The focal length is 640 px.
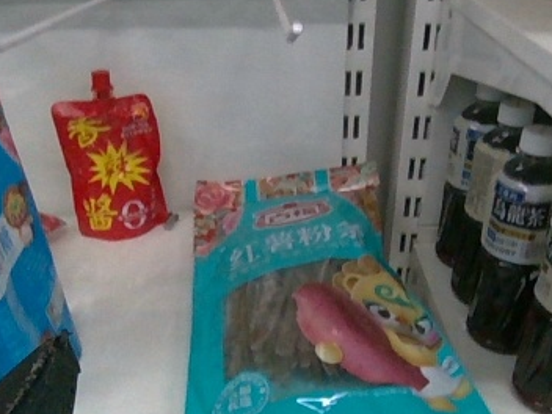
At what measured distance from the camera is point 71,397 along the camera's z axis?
0.099 m

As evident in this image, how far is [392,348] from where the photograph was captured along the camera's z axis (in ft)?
1.470

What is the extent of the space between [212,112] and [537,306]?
14.52 inches

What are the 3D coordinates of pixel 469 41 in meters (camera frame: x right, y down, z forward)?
(0.165, -0.142, 0.542)

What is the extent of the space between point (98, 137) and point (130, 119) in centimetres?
3.6

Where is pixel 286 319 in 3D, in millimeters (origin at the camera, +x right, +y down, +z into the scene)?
(7, 86, 479)

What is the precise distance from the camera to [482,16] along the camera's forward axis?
19.91 inches

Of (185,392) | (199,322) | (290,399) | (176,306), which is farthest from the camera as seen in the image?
(176,306)

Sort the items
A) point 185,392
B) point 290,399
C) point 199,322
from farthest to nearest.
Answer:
point 199,322 > point 185,392 > point 290,399

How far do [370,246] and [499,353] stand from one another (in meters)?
0.156

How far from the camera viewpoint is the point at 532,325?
496 millimetres

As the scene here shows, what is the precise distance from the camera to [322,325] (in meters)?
0.459

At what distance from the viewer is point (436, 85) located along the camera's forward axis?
2.152 feet

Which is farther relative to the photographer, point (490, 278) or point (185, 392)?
point (490, 278)

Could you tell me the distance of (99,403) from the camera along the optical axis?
45.5 centimetres

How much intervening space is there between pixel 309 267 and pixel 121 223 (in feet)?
0.758

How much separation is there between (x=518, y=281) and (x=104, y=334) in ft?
1.161

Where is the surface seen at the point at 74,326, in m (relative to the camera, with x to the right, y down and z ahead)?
(-0.165, 0.098, 0.512)

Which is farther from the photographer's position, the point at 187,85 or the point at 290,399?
the point at 187,85

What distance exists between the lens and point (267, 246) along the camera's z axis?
57.1 cm

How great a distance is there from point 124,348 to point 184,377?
0.063m

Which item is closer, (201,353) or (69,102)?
(201,353)

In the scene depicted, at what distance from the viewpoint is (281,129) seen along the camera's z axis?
2.246 feet
